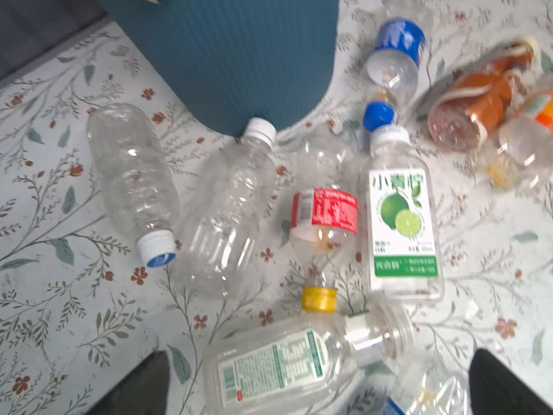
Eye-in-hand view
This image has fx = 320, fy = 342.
How far to the side of the end effector does the white cap at column 156, row 243 lie?
[A] right by 14 centimetres
[B] left by 14 centimetres
Answer: B
Am I, at my fingertips, closer than 8.2 centimetres to the white-green label at column 404, row 248?
[A] No
[B] Yes
Answer: A
Along the approach axis only, how far from the fingertips to the white cap at column 156, row 243?
[A] 80 centimetres
[B] 170 centimetres
[C] 37 centimetres
[D] 18 centimetres
Answer: D
